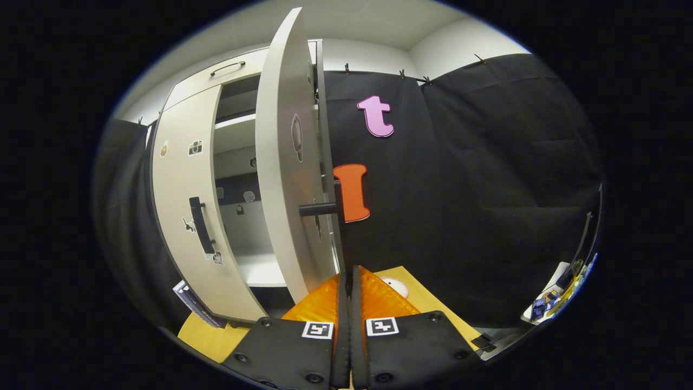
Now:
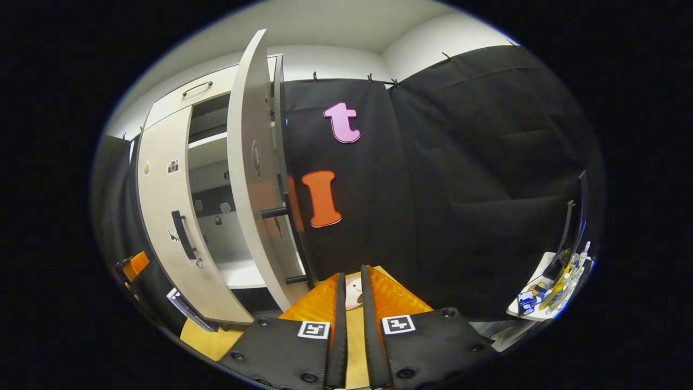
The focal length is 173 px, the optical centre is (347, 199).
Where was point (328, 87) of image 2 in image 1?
[361, 79]
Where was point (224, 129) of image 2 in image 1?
[253, 112]
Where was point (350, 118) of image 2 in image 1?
[383, 112]
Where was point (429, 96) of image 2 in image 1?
[463, 96]
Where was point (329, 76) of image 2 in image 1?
[362, 69]
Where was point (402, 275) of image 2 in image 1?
[422, 277]
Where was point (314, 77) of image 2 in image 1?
[346, 68]
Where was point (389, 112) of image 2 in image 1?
[422, 109]
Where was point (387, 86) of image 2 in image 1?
[420, 84]
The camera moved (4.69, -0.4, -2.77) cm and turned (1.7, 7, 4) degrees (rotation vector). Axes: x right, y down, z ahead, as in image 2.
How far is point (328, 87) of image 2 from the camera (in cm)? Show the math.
In image 1: (361, 79)
Lens distortion: too large to triangulate
Depth ≈ 90.6 cm
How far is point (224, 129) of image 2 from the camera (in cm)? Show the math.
In image 1: (253, 112)
Lens distortion: too large to triangulate
Depth ≈ 55.8 cm
